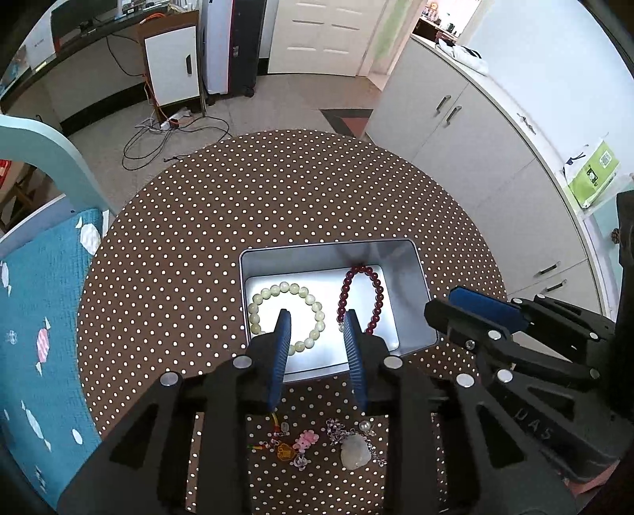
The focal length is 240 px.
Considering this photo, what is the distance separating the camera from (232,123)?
1.25m

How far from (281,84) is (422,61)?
46.32 inches

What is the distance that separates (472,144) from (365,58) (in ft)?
5.49

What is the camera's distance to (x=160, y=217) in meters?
0.22

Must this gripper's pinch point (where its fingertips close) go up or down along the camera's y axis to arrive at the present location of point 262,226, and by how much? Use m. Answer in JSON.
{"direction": "up", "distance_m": 0.067}

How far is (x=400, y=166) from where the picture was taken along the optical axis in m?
0.33

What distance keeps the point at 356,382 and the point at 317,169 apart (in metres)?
0.26

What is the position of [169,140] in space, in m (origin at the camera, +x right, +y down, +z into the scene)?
(-0.848, -0.674, 1.109)

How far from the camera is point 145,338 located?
176 millimetres

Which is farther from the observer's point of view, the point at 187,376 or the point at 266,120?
the point at 266,120

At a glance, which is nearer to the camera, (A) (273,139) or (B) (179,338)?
(B) (179,338)

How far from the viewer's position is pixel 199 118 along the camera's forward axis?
1220 millimetres

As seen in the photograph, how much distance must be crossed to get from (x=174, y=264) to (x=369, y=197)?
234 mm

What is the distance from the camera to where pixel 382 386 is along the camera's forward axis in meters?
0.07

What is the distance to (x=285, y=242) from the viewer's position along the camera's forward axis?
0.24m

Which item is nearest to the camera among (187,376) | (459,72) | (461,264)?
(187,376)

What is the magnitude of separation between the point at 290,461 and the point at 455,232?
34.3cm

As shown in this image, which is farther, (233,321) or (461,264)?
(461,264)

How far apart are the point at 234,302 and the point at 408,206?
24.0 centimetres

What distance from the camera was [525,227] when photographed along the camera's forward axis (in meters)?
0.62

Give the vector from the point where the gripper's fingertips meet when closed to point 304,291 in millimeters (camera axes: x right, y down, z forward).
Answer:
(-11, -3, 95)

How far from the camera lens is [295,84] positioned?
1566 millimetres

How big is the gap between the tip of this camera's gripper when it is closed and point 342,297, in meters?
0.10

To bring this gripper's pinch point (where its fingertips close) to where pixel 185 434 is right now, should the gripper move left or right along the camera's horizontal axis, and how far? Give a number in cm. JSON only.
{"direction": "left", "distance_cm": 4.0}

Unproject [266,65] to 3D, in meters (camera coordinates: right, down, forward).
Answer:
(-0.408, -1.549, 1.493)

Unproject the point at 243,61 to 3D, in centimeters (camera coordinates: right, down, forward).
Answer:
(-45.4, -120.3, 109.9)

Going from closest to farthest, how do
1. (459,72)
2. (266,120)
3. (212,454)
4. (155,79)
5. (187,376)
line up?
(212,454) < (187,376) < (459,72) < (155,79) < (266,120)
